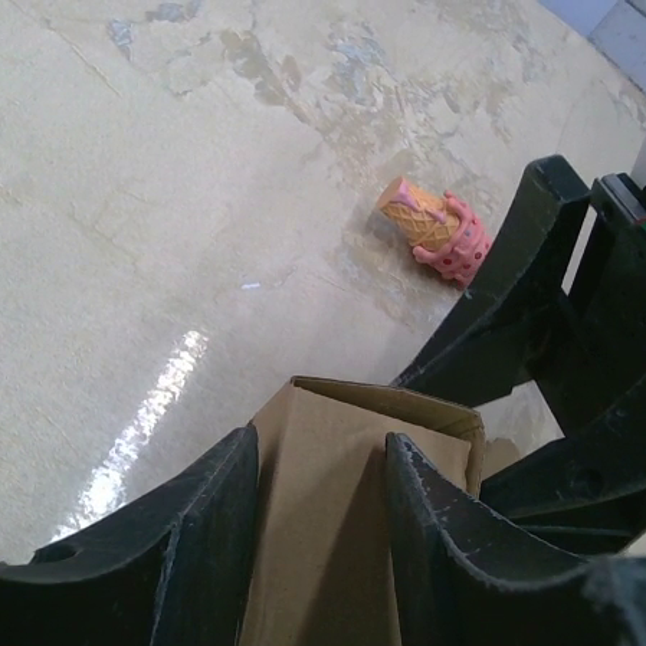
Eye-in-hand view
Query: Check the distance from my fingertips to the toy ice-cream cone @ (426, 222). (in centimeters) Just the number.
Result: 17.7
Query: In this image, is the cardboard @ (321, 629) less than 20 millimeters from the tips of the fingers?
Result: No.
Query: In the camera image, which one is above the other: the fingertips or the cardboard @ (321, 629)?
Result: The fingertips.
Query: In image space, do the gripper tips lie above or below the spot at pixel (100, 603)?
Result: Above.
